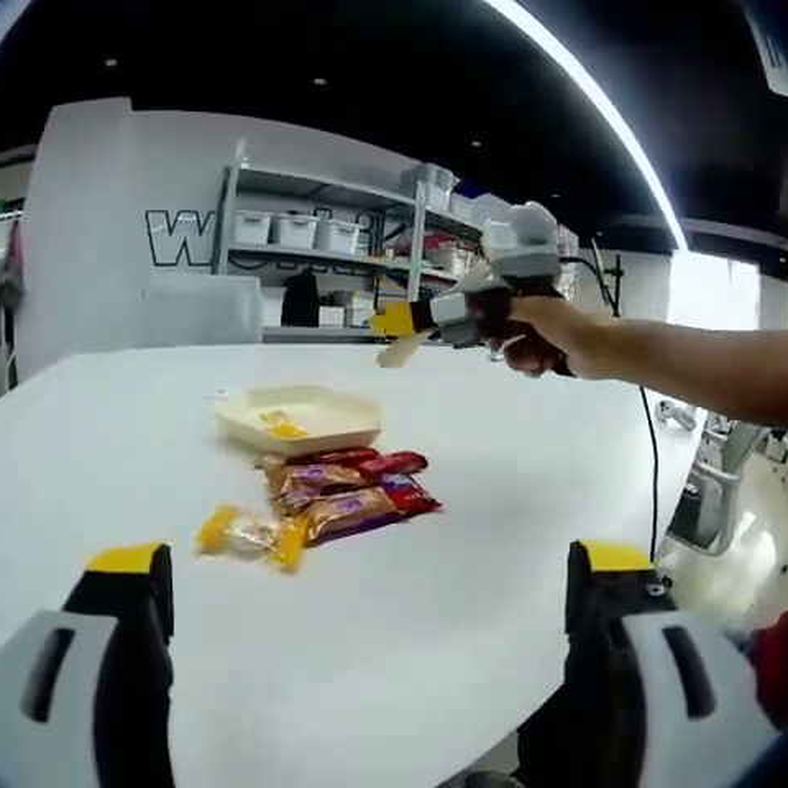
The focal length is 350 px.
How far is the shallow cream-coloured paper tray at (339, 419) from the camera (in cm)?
44.1
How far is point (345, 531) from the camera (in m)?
0.253
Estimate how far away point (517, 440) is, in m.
0.472
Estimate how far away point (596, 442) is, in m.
0.482
